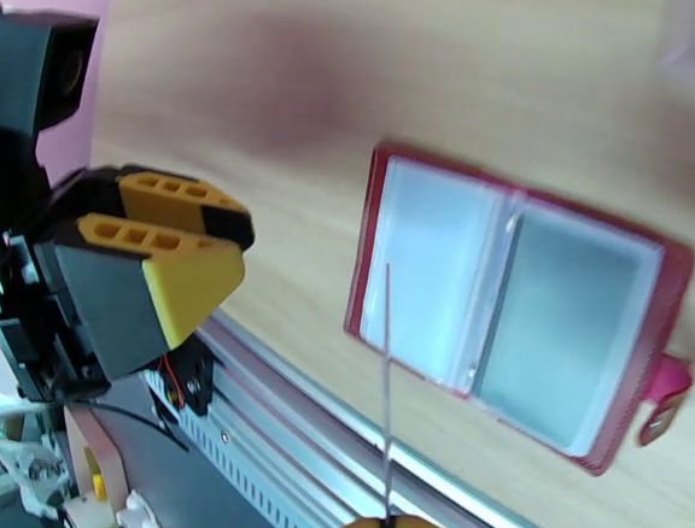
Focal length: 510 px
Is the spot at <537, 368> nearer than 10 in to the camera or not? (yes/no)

Yes

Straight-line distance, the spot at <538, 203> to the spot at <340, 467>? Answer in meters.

Around 0.212 m

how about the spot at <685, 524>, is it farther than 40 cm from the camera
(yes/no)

No

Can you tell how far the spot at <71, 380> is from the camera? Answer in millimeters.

Around 181 mm

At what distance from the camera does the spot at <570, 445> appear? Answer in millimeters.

Around 190 mm

